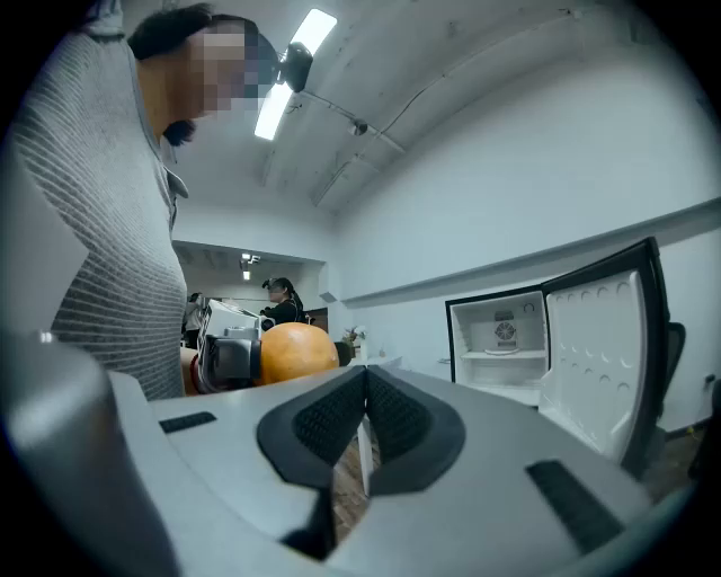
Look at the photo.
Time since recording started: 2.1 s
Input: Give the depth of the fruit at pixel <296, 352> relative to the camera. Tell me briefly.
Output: 0.11 m, roughly.
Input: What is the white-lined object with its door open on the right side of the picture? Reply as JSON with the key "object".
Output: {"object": "mini fridge"}
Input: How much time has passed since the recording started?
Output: 2.1 seconds have passed since the recording started.
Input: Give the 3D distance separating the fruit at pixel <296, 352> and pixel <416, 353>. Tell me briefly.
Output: Roughly 1.70 m in a straight line.
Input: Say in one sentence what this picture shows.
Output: A fisheye view over a gripper's dark fingertips shows a person in a grey ribbed top, a round orange fruit and an open mini fridge in a white-walled room.
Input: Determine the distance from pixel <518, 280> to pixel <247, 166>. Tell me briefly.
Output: roughly 3.41 m
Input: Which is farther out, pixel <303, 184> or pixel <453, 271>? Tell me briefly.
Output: Probably pixel <303, 184>.
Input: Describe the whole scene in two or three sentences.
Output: The view is a wide fisheye shot of a white-walled room with bright ceiling lights, with a grey gripper and its dark textured fingertips in the foreground. A person in a grey ribbed top stands close on the left, near a round orange fruit and another grey device, while a small fridge stands open on the right. Other people can be seen in the background.
